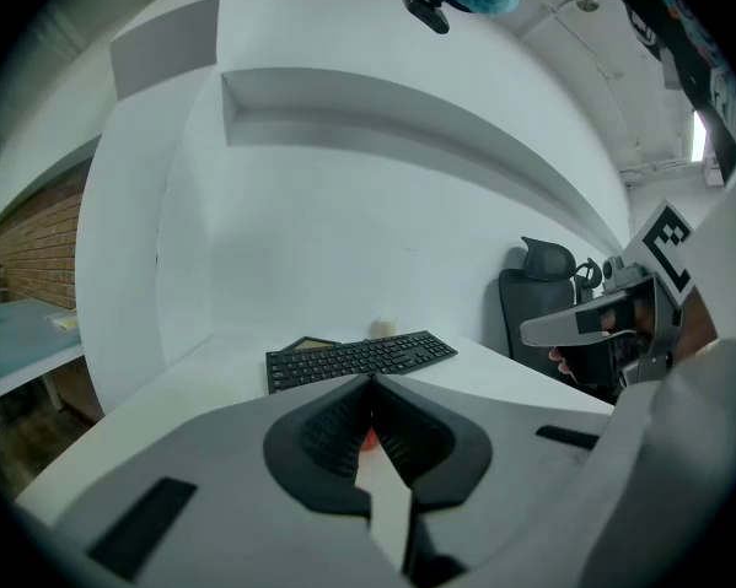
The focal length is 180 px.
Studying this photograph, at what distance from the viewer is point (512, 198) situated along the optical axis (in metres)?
0.646

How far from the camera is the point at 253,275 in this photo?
1.535 ft

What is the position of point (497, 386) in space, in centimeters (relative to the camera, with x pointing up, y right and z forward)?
(-19.4, 26.6, 31.8)

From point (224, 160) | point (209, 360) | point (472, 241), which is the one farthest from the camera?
point (472, 241)

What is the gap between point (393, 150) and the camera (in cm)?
50.7

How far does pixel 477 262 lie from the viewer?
0.630m

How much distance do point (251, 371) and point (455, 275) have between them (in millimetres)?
653

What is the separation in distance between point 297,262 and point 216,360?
0.318 meters

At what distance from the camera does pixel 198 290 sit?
390 mm

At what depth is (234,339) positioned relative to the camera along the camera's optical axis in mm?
455

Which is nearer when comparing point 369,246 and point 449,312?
point 369,246

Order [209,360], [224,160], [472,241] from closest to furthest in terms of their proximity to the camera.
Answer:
[209,360] → [224,160] → [472,241]

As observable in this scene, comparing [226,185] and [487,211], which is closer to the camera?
[226,185]

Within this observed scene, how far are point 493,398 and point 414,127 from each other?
2.684ft

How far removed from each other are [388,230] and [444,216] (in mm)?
213

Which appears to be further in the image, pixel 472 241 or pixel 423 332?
pixel 472 241

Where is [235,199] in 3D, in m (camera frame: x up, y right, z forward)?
(0.265, -0.379, 0.426)

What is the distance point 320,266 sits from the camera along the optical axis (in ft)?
1.665

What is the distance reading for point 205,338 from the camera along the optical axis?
1.377 ft

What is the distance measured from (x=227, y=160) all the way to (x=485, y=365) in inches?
36.38

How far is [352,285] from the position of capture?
21.05 inches

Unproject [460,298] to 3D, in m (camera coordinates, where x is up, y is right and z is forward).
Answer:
(-0.020, 0.333, 0.631)

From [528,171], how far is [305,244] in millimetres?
1027
